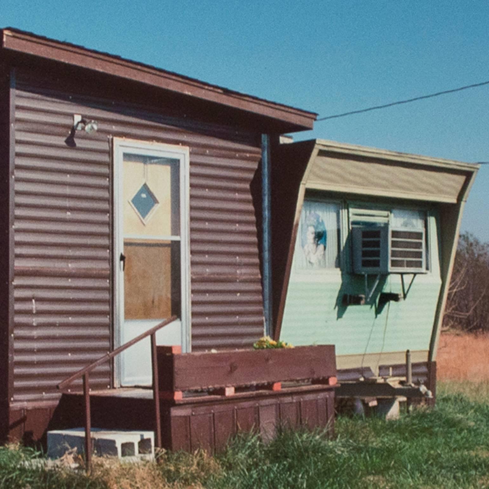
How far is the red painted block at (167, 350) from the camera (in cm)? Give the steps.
Opposite edges: (156, 350), (181, 349)
Physical size ≈ 21.9 cm
Size in the image = sqrt((181 - 156)^2 + (350 - 349)^2) = 25 px
Focal length ≈ 910 px
Depth = focal length * physical size / size in the image = 910 * 21.9 / 25 = 797.2 cm
